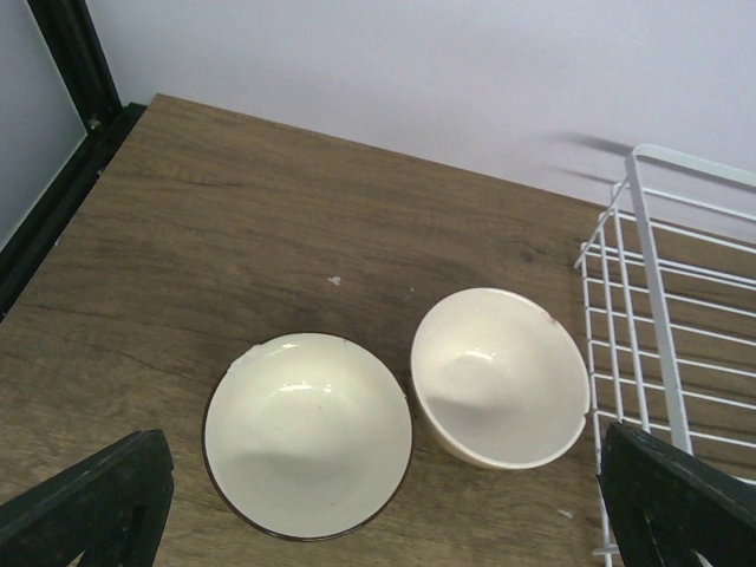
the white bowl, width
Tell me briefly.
For the white bowl, the width is 111 millimetres.
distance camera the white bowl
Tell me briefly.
The camera sees the white bowl at a depth of 276 millimetres.
